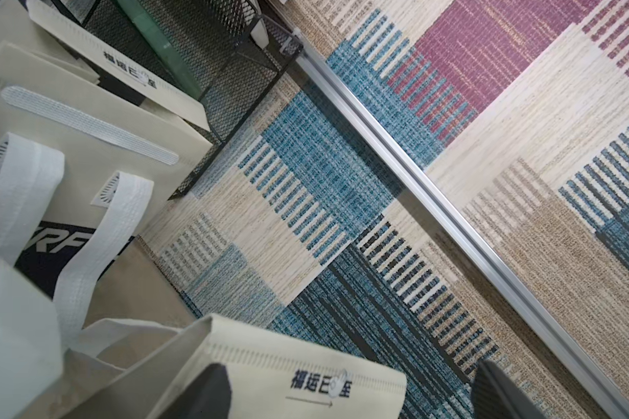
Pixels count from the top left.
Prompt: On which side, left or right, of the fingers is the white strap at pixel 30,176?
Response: Left, no doubt.

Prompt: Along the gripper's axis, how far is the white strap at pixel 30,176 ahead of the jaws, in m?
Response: 0.095 metres ahead.

